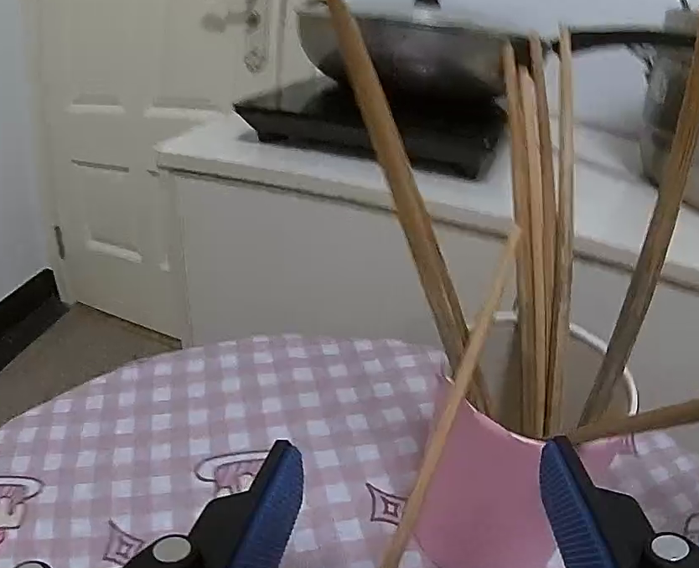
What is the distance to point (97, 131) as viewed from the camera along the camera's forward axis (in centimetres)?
121.1

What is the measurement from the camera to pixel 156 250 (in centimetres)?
132.5

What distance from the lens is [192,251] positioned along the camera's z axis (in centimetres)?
57.2

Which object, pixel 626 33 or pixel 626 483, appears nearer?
pixel 626 483

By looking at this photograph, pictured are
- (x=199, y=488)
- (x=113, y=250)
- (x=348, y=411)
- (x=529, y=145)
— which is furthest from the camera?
(x=113, y=250)

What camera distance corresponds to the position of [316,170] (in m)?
0.48

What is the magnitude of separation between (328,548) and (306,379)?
4.95 inches

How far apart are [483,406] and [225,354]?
0.22 metres

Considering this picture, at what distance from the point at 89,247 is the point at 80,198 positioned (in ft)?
0.53

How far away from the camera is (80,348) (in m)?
1.41

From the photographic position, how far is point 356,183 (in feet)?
1.51

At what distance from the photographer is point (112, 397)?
12.21 inches

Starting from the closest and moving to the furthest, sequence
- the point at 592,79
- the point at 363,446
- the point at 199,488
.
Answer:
the point at 199,488
the point at 363,446
the point at 592,79

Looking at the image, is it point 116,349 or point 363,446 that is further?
point 116,349

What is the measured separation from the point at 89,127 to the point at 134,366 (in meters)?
1.14

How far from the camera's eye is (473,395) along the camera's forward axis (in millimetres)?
182

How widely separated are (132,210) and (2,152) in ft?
1.67

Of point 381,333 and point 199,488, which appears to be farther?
point 381,333

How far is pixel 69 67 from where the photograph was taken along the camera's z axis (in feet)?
3.77

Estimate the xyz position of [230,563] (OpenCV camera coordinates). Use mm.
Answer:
(-21, 45, 75)

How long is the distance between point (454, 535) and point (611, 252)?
291mm

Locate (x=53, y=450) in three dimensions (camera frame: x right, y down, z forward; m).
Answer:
(-0.185, 0.096, 0.268)

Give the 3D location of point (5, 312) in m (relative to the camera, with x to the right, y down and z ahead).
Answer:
(-1.115, 0.070, 1.399)
